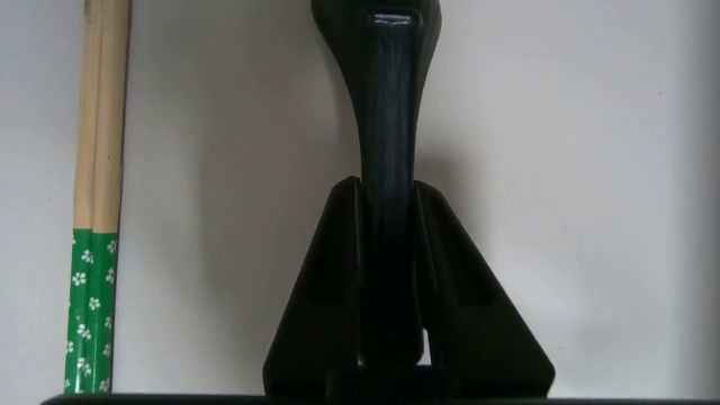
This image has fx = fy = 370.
Please tell me the depth of the surface at [317, 50] as seen from the camera.
Options: 69cm | 24cm | 14cm | 40cm
14cm
Please tell me the depth of the surface at [340, 122] as seen from the camera.
Options: 23cm | 14cm | 9cm
14cm
Please tell me the depth of the surface at [233, 34] as seen from the camera.
Options: 9cm | 14cm
14cm
Please tell me the depth of the surface at [65, 192] as seen from the camera.
Options: 8cm | 24cm | 14cm
14cm
Please tell me the depth of the surface at [498, 70] as seen from the camera.
Options: 14cm | 28cm
14cm
Please tell me the depth of the surface at [262, 255] as seen from the camera.
Options: 9cm | 4cm | 6cm | 15cm
15cm
